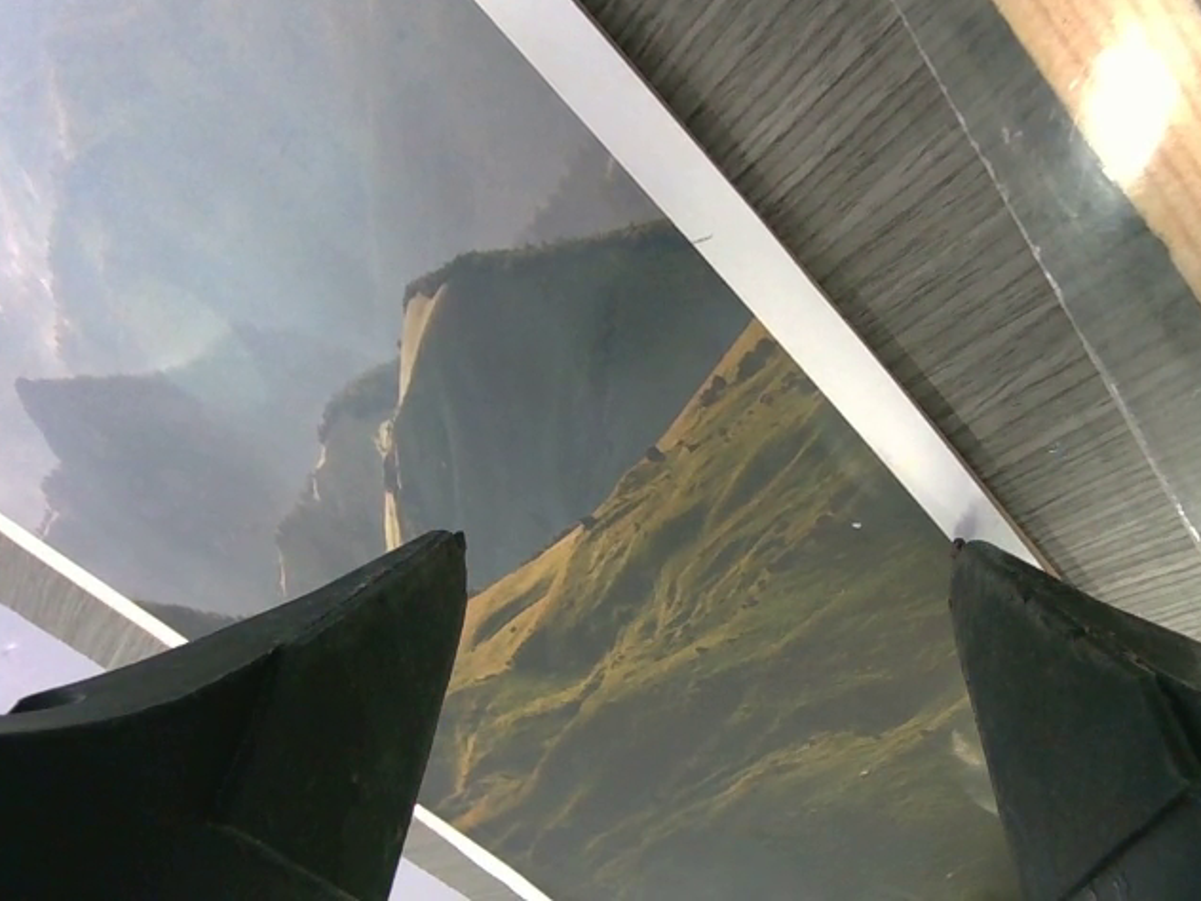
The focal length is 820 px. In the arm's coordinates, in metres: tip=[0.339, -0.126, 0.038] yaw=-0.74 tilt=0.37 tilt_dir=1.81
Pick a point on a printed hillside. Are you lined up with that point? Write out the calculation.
Printed hillside: pixel (705, 719)
Spot straight below the gripper: (738, 479)
Offset right in the picture ≈ -0.009 m
Offset up in the picture ≈ -0.095 m
Picture right, in the arm's axes = (cos(yaw), sin(yaw)) = (cos(-0.74), sin(-0.74)) = (0.738, -0.674)
Picture up, in the arm's axes = (-sin(yaw), cos(yaw)) = (0.674, 0.738)
Move = offset right × picture right + offset up × picture up = -0.009 × (0.738, -0.674) + (-0.095) × (0.674, 0.738) = (-0.071, -0.064) m
New position = tip + move = (0.339, -0.126) + (-0.071, -0.064) = (0.268, -0.190) m
Length of the move = √((-0.071)² + (-0.064)²) = 0.096 m
Lined up (within 0.02 m)? 0.096 ≥ 0.02, so no
